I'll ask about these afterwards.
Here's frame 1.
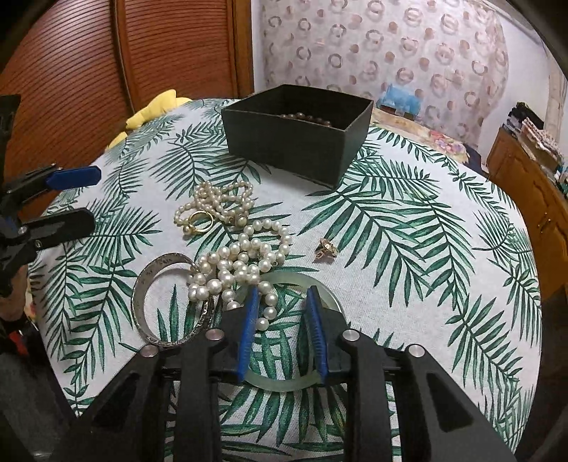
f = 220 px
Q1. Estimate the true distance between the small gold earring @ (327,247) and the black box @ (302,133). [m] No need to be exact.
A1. 0.10 m.

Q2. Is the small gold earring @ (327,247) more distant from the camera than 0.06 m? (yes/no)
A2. Yes.

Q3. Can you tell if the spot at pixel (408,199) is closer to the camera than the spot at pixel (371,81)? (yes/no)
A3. Yes.

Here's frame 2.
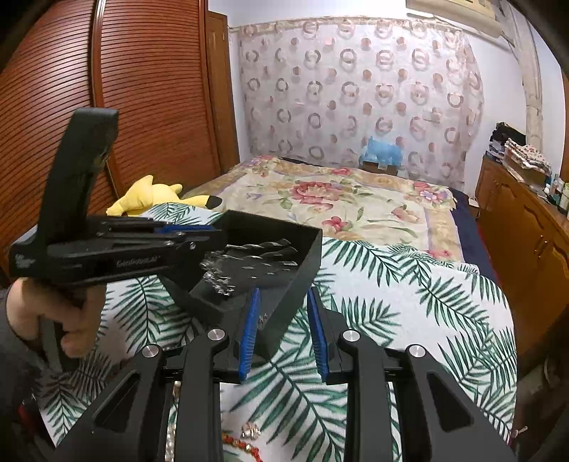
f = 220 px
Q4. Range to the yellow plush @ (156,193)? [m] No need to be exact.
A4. 0.67 m.

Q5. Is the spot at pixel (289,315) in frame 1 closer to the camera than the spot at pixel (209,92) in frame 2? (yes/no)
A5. Yes.

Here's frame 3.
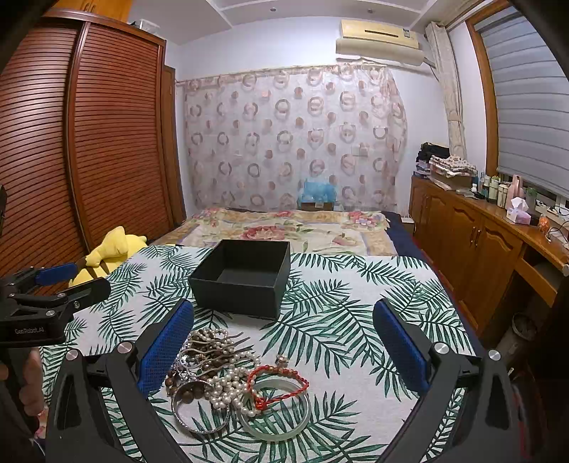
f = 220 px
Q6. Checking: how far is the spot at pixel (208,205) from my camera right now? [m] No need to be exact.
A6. 2.37 m.

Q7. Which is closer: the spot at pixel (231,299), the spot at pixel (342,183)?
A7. The spot at pixel (231,299).

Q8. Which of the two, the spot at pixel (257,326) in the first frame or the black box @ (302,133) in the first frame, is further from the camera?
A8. The black box @ (302,133) in the first frame.

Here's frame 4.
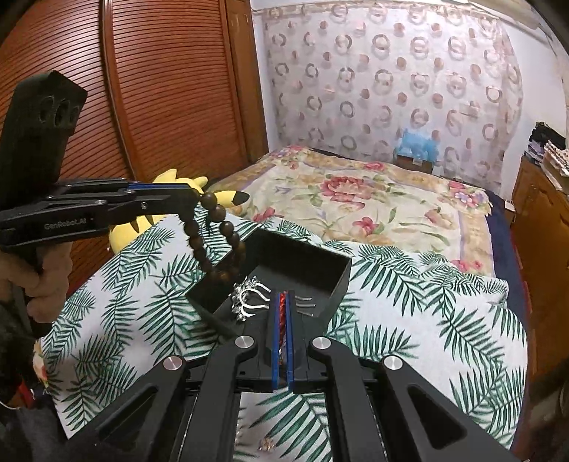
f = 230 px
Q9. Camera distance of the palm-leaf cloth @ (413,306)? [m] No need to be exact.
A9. 0.23 m.

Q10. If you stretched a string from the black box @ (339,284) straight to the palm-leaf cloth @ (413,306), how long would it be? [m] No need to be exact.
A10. 0.11 m.

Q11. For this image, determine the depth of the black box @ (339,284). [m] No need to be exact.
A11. 0.20 m.

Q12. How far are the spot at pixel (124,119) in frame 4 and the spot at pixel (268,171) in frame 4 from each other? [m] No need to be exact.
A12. 0.79 m.

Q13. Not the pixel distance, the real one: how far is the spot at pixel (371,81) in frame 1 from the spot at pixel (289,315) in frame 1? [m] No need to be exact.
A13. 2.11 m.

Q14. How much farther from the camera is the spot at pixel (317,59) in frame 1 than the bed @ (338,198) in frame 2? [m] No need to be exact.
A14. 0.48 m.

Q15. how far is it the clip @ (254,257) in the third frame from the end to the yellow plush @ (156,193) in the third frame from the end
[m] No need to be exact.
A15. 0.60 m.

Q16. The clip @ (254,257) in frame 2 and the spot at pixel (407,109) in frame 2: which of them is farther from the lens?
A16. The spot at pixel (407,109) in frame 2.

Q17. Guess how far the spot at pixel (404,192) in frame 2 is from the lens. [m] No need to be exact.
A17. 1.05 m.

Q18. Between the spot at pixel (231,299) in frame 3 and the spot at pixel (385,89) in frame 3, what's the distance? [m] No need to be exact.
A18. 2.28 m.

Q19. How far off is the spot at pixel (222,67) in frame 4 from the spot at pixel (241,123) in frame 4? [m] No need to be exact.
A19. 0.40 m.

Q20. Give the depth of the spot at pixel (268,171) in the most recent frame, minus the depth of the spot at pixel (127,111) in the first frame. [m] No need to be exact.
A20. 0.55 m.

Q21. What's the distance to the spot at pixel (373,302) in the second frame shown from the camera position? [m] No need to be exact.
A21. 0.21 m.

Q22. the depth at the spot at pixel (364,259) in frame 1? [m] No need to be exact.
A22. 0.15 m.

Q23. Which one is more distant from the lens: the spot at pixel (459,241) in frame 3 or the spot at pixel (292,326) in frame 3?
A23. The spot at pixel (459,241) in frame 3.

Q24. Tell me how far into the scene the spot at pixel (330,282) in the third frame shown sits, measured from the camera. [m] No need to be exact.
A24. 0.36 m.

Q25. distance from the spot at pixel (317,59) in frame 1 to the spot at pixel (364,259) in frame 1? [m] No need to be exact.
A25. 2.17 m.

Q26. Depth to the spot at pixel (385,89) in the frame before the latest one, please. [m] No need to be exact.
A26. 1.59 m.

